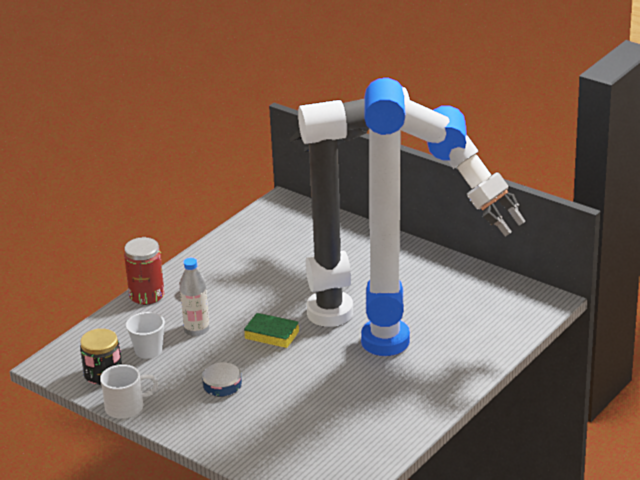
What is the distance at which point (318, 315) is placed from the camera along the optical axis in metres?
3.836

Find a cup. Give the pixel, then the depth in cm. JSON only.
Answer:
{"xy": [146, 334], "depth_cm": 372.4}

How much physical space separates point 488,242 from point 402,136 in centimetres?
220.5

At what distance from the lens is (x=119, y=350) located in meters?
3.690

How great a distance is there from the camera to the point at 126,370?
11.905 ft

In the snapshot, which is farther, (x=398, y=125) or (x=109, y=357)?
(x=109, y=357)

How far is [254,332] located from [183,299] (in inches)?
6.89

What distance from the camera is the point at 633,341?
4.834 m

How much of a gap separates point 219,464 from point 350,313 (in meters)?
0.564

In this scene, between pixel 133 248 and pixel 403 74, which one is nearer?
pixel 133 248

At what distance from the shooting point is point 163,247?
18.429 ft

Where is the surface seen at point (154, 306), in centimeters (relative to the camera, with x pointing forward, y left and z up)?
(394.5, 38.5, -15.5)

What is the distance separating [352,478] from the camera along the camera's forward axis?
3.410 meters

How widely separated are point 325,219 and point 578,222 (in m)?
0.578

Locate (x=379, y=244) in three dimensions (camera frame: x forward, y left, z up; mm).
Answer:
(3615, -127, -10)

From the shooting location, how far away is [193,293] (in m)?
3.777

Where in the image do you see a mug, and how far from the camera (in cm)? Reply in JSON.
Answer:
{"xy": [124, 391], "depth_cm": 356.3}

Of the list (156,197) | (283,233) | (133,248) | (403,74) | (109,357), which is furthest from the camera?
(403,74)

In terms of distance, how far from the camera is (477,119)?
6268mm
